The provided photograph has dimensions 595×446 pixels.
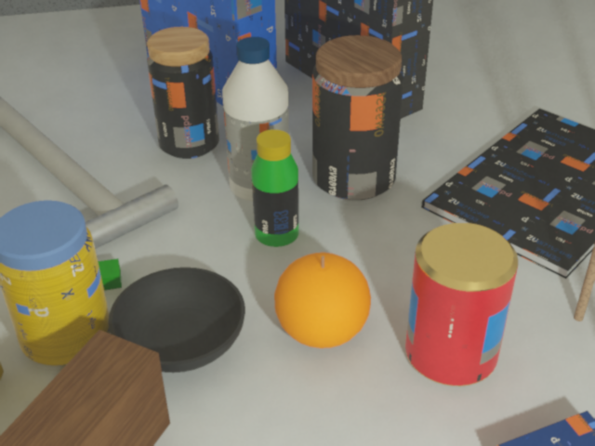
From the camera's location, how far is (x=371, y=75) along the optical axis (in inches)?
29.05

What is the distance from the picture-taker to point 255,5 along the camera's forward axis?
88.5 centimetres

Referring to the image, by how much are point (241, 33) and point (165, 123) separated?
0.13 metres

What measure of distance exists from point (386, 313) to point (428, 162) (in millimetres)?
234

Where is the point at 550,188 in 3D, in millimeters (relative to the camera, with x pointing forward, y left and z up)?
(823, -253, 35)

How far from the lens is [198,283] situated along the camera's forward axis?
70.4 centimetres

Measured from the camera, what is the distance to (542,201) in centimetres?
80.7

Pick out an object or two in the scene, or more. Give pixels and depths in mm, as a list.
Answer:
- bowl [180,316]: 698 mm
- book [530,191]: 819 mm

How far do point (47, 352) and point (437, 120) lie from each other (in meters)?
0.51

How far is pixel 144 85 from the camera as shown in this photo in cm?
101.4

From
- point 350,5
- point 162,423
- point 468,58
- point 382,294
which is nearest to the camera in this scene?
point 162,423

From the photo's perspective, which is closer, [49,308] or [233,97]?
[49,308]

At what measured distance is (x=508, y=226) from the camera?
77.7 centimetres

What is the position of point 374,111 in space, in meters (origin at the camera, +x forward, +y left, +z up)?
(0.758, -0.071, 0.102)

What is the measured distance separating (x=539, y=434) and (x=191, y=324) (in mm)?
290

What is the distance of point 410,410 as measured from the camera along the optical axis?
624 millimetres

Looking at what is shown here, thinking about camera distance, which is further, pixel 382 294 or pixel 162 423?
pixel 382 294

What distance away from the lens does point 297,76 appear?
102.6 cm
